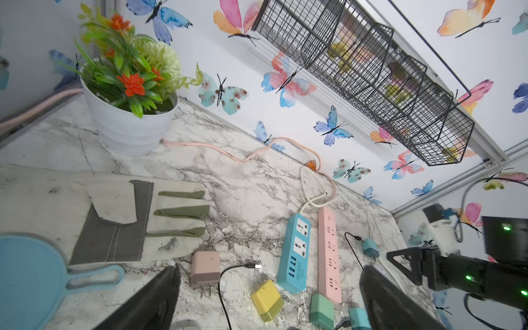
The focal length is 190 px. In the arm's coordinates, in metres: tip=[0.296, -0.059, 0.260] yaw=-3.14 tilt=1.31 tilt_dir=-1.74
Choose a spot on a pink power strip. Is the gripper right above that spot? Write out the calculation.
Pink power strip: pixel (329, 252)
Where the gripper would land: below the image
Gap right in the image: about 0.314 m
Gap up in the image: about 0.152 m
Image right, in the arm's axes = (cos(yaw), sin(yaw)) = (cos(-3.14), sin(-3.14)) = (-1.000, -0.002)
Image up, in the arm's axes = (-sin(yaw), cos(yaw)) = (0.002, -1.000)
Move = gap right * image right + gap up * image up = 0.314 * (-1.000, -0.002) + 0.152 * (0.002, -1.000) = (-0.314, -0.153) m
Target = tip + move = (0.296, -0.059) + (-0.314, -0.153) = (-0.018, -0.212) m
Distance to move = sqrt((-0.314)^2 + (-0.153)^2) = 0.349 m
Lined up (within 0.02 m)? 0.349 >= 0.02, so no
